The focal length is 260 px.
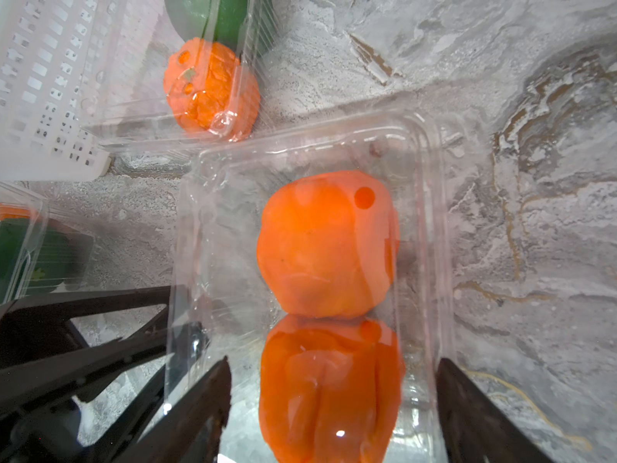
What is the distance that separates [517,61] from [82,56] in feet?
1.068

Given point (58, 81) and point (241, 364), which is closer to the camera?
point (241, 364)

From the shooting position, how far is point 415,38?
0.173 m

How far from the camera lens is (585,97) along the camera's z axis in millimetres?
131

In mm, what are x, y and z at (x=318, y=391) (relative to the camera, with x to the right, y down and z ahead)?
(5, 61, 107)

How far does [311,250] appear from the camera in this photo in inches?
4.81

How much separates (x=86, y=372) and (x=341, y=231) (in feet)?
0.377

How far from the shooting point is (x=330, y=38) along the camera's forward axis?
20.1cm

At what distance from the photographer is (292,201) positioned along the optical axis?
132 millimetres

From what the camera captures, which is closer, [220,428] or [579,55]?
[220,428]

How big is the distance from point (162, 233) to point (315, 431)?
0.207 metres

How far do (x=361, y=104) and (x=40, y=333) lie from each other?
0.229 m

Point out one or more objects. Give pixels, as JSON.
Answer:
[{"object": "basket-side tray", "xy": [159, 132]}]

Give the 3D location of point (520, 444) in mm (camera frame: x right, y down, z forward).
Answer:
(51, 47, 59)

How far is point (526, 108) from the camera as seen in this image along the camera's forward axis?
14.1 centimetres

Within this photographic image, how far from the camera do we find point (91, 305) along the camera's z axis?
15.9 cm

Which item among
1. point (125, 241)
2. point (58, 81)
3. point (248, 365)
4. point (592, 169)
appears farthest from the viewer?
point (125, 241)

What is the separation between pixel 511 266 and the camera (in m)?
0.136
